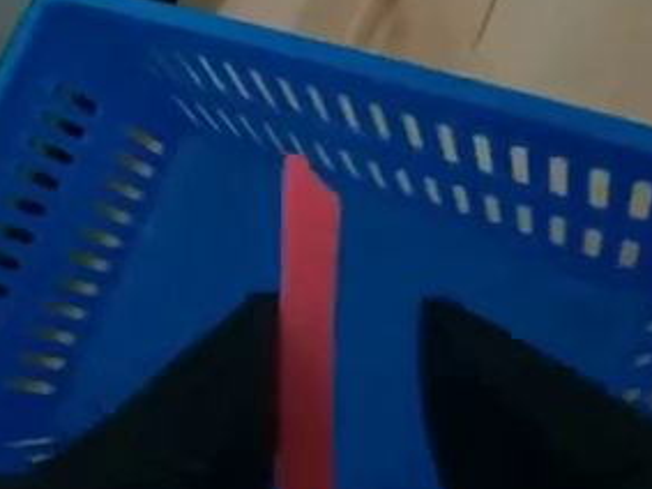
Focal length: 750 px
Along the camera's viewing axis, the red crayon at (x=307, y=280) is 103 millimeters out.
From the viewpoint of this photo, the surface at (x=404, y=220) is 178 millimeters away.
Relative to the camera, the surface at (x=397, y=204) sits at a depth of 177 millimeters.
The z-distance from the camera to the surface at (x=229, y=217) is 195 millimeters.
